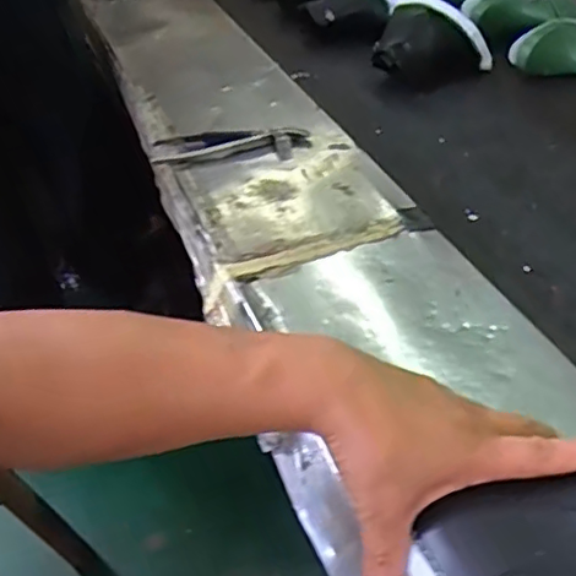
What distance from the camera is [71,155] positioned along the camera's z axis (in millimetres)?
1356

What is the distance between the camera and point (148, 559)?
1.236 metres

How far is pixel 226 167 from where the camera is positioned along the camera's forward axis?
35.09 inches

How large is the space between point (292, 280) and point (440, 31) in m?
0.631

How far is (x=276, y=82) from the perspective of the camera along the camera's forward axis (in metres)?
1.054

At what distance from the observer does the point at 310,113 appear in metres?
1.002

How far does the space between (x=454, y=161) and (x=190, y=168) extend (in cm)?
34.3

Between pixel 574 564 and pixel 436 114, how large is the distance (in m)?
0.830

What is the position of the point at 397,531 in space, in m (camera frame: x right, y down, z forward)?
(0.060, 0.134, 0.381)

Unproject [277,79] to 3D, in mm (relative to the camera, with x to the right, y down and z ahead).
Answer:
(-15, -307, 1065)

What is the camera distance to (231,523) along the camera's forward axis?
1.238 m

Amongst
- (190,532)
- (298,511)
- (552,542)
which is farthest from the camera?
(190,532)

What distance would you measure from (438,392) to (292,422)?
86 millimetres

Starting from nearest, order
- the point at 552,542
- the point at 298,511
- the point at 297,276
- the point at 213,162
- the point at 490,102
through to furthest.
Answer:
the point at 552,542 < the point at 298,511 < the point at 297,276 < the point at 213,162 < the point at 490,102

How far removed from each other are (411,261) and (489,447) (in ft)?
1.133

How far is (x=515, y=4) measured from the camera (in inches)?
47.88

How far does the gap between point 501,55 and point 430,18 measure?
5.84 inches

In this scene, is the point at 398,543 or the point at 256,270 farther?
the point at 256,270

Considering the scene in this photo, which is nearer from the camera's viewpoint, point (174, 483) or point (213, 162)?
point (213, 162)

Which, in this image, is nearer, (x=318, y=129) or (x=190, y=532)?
(x=318, y=129)

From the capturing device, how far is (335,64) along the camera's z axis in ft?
4.097

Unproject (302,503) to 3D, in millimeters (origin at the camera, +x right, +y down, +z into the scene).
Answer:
(11, 160, 518)

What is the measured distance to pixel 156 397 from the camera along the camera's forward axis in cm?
36.9
